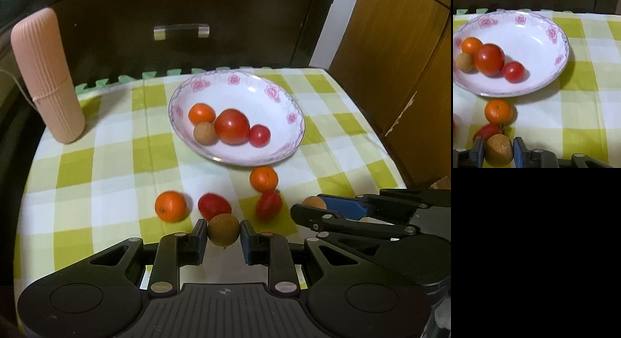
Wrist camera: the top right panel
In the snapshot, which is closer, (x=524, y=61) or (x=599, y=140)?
(x=599, y=140)

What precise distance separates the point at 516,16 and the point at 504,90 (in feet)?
0.485

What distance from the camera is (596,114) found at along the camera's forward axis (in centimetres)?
24.0

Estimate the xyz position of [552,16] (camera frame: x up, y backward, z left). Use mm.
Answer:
(134, -366, -35)

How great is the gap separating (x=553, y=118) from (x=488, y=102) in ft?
0.267

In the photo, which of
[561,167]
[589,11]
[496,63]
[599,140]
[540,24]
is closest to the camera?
[561,167]

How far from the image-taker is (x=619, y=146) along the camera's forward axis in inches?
8.39

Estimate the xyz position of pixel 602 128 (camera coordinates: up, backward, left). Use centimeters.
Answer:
(-5.4, -22.8, -8.4)

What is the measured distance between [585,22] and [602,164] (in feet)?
1.056

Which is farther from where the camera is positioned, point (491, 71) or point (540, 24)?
point (540, 24)

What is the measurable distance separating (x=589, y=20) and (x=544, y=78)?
18.9cm

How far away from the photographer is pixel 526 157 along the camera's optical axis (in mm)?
102

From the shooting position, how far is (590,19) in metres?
0.363

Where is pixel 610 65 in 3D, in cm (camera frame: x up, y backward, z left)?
(3.1, -29.5, -11.9)

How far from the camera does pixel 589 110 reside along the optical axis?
0.243m

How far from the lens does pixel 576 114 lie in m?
0.239

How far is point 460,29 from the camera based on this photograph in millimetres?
292

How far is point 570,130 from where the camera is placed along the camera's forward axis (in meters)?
0.226

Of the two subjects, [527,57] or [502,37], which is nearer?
[527,57]

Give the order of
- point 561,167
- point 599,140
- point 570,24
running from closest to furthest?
point 561,167
point 599,140
point 570,24

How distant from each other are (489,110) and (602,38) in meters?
0.242

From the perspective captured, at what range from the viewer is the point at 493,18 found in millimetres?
321

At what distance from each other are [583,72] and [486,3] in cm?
25.3
